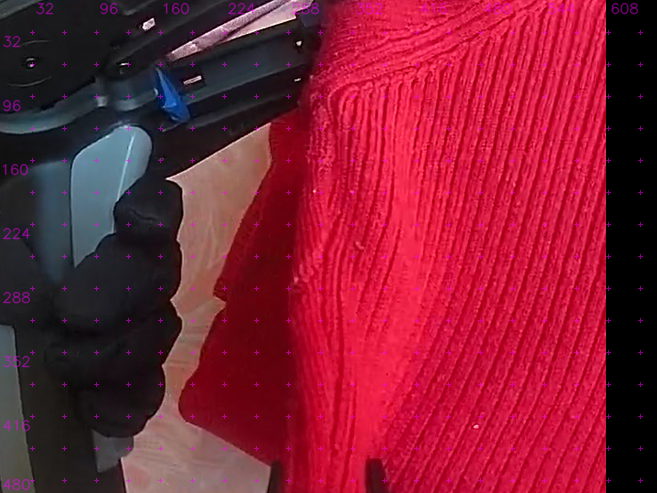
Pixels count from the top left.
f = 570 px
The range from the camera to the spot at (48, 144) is 138mm.
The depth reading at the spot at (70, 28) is 111mm.
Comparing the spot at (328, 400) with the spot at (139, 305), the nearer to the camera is the spot at (328, 400).
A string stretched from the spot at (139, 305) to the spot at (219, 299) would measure 166mm.
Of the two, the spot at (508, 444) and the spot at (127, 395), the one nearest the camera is the spot at (508, 444).
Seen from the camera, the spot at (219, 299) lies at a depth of 314mm.
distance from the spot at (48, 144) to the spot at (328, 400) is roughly 98mm
